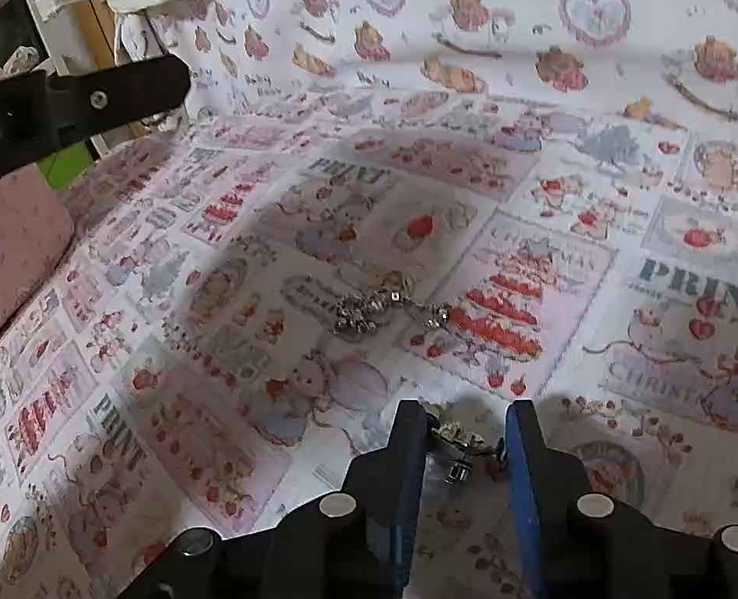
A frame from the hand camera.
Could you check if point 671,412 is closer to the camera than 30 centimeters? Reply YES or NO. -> YES
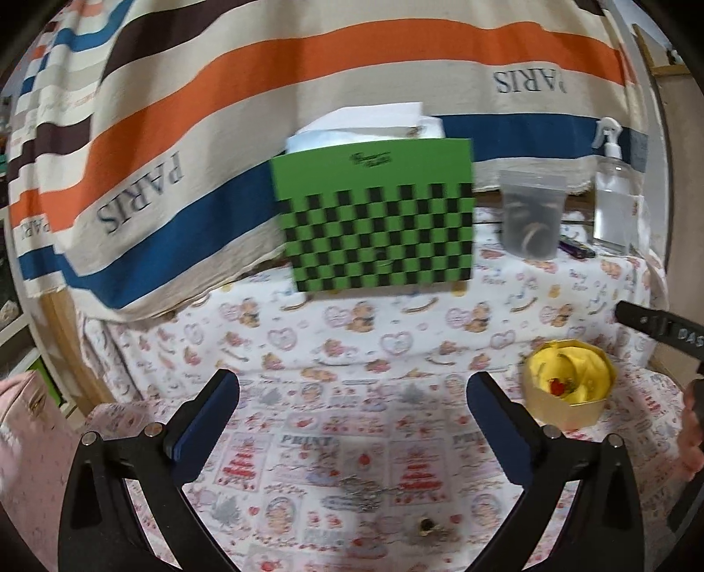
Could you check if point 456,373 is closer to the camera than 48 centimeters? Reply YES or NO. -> YES
